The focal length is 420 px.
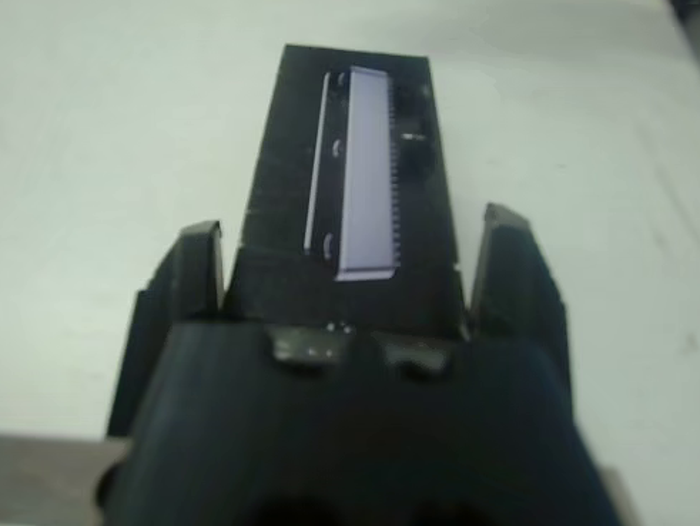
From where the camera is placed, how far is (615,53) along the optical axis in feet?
0.922

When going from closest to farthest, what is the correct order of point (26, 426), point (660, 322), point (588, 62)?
point (26, 426), point (660, 322), point (588, 62)

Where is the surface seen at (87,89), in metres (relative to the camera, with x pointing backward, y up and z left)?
(-0.216, 0.092, 0.139)

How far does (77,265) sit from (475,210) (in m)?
0.180

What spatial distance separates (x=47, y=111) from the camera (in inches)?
8.08

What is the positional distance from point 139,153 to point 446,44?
19.5 centimetres

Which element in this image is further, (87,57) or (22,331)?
(87,57)

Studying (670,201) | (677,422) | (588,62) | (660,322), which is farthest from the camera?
(588,62)

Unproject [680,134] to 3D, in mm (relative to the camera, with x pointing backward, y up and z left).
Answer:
(-250, 74, -191)

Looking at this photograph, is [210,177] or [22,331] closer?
[22,331]

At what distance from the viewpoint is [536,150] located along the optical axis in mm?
230

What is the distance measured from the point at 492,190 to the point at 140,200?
0.169 meters

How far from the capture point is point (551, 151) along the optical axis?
0.232m

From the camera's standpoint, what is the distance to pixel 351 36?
0.260m

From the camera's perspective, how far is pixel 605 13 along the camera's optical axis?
304mm

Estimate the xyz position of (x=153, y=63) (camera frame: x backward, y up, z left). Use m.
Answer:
(-0.230, 0.112, 0.110)

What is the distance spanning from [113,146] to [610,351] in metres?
0.243

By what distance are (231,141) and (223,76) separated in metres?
0.050

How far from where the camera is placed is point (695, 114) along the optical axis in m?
0.260

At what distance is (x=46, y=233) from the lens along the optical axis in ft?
0.572

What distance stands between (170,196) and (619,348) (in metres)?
0.206

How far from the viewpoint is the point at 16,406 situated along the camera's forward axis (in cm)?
14.3

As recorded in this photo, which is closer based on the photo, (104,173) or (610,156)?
(104,173)
